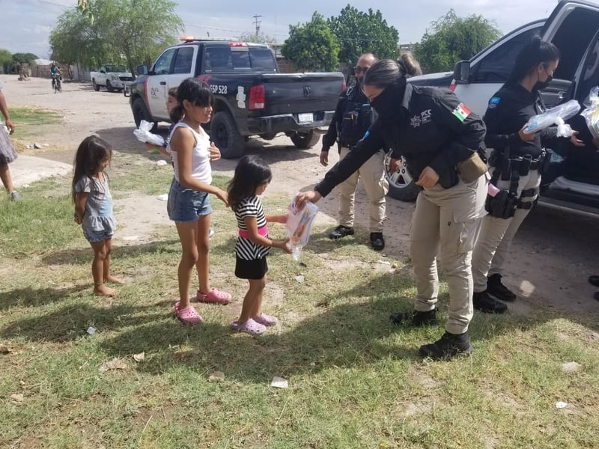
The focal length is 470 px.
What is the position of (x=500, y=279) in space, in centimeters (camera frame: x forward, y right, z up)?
(384, 166, -45)

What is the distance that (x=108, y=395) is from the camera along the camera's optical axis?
2.59 metres

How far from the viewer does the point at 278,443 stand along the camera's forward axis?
228cm

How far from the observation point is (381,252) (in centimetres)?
470

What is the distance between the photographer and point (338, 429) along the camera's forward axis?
2.35 meters

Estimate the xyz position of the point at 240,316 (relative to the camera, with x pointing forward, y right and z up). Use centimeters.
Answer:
(323, -41, -64)

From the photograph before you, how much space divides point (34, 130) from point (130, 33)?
3400 cm

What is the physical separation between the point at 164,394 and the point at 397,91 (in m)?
2.15

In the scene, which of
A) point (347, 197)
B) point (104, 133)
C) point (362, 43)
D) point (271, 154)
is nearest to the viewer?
point (347, 197)

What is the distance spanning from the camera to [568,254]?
15.6 ft

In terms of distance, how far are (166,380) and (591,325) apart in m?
3.00

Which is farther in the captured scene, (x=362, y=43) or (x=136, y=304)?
(x=362, y=43)

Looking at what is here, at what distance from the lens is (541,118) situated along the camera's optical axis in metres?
3.14

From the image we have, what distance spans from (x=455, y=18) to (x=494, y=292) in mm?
35424

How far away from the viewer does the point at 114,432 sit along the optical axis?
235cm

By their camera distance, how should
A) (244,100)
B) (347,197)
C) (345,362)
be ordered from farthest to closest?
1. (244,100)
2. (347,197)
3. (345,362)

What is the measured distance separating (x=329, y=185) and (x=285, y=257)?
1556 mm

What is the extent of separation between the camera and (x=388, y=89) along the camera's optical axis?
2633 millimetres

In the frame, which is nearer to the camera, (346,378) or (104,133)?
(346,378)

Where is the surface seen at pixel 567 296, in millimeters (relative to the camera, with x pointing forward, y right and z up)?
(3895, 2238, -604)

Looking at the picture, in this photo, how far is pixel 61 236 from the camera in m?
4.84

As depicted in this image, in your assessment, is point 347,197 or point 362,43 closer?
point 347,197

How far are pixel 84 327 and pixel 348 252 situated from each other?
8.15ft
